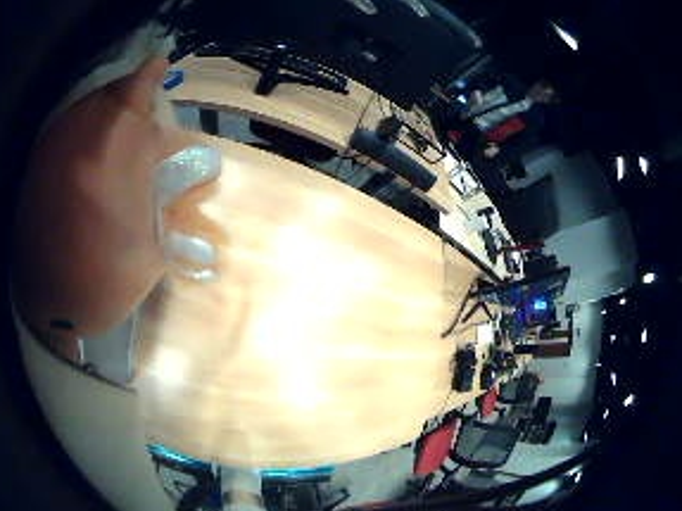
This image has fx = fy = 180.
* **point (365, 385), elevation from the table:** 0.0 cm
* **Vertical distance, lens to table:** 36.2 cm
